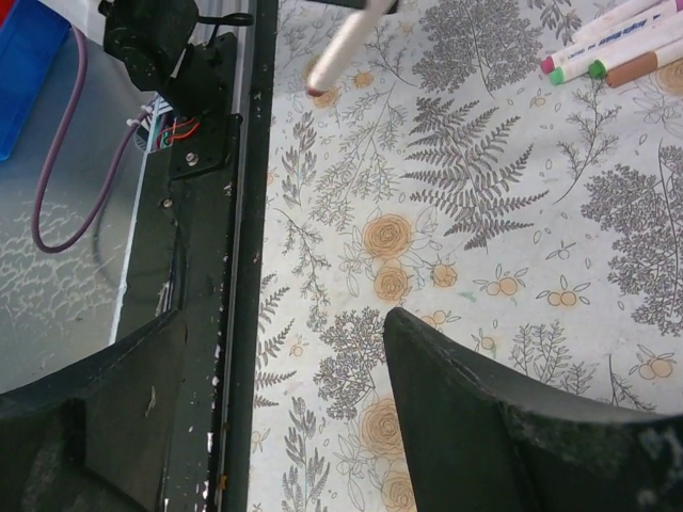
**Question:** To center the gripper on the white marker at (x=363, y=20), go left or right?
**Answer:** My answer: right.

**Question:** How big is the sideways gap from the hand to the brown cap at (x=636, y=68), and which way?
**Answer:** 25.3 cm to the right, approximately.

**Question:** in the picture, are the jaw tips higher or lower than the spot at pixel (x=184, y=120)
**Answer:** In the picture, the jaw tips appear lower than the spot at pixel (x=184, y=120).

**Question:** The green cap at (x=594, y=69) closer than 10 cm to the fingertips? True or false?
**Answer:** false

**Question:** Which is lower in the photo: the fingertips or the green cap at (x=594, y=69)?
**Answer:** The fingertips are lower in the photo.

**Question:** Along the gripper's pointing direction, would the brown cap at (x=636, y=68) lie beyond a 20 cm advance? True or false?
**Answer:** true

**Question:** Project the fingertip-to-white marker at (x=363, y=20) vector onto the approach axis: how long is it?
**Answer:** Around 12.1 cm forward.

